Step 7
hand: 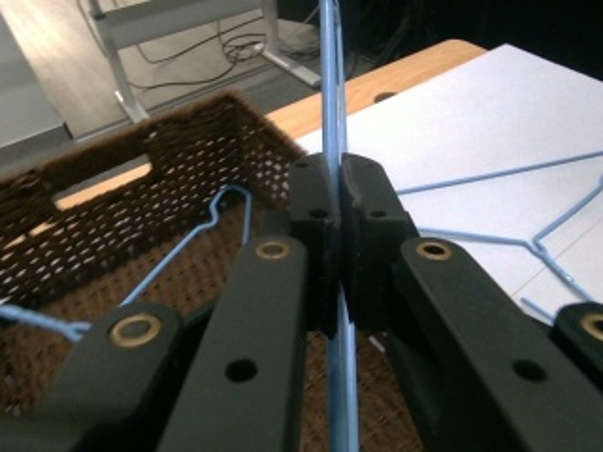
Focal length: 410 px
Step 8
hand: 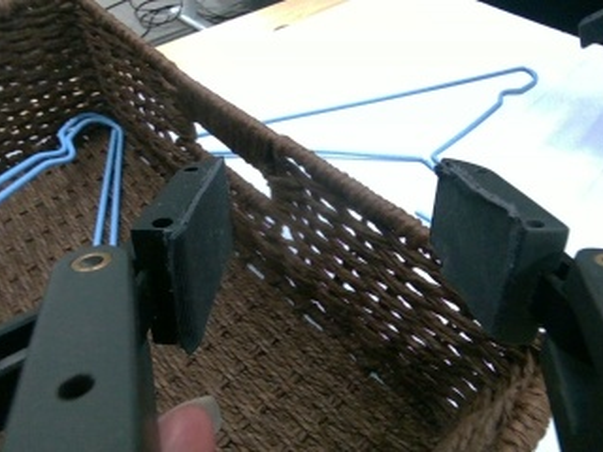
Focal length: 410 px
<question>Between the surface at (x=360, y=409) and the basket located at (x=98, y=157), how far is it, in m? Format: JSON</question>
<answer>{"result_m": 0.288}</answer>
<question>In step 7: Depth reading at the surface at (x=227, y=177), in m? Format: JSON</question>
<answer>{"result_m": 0.423}</answer>
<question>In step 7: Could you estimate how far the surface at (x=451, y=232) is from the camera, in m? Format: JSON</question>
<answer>{"result_m": 0.401}</answer>
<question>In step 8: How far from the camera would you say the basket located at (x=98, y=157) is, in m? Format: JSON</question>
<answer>{"result_m": 0.348}</answer>
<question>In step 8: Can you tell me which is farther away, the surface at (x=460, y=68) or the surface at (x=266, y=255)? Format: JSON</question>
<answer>{"result": "surface at (x=460, y=68)"}</answer>
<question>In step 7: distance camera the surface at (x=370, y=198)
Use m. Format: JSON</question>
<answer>{"result_m": 0.093}</answer>
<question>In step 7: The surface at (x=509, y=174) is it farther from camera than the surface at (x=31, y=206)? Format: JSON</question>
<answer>{"result": true}</answer>
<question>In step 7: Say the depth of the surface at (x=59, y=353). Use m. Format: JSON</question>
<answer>{"result_m": 0.319}</answer>
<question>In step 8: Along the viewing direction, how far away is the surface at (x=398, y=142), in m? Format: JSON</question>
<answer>{"result_m": 0.380}</answer>
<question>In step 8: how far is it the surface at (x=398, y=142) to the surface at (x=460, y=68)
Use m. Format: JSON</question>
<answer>{"result_m": 0.167}</answer>
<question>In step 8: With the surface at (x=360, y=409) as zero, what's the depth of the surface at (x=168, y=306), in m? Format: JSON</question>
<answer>{"result_m": -0.142}</answer>
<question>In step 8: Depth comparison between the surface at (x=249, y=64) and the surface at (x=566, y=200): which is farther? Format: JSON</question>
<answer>{"result": "surface at (x=249, y=64)"}</answer>
